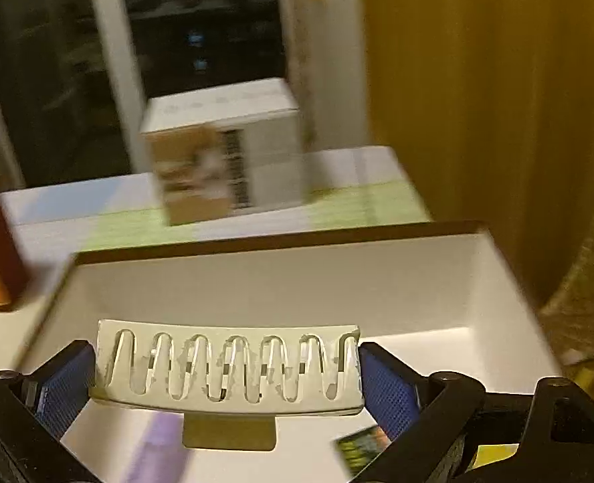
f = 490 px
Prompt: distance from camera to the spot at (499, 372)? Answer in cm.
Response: In this image, the depth of the spot at (499, 372) is roughly 36 centimetres.

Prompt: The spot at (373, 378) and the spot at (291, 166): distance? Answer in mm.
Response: The vector from the spot at (373, 378) to the spot at (291, 166) has a length of 504 millimetres.

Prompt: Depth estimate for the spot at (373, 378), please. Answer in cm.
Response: The camera sees the spot at (373, 378) at a depth of 12 centimetres.

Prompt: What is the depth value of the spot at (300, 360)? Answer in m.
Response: The spot at (300, 360) is at a depth of 0.13 metres.

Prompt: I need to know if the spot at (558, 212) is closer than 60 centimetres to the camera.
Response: Nope.

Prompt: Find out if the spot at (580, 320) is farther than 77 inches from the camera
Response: Nope.

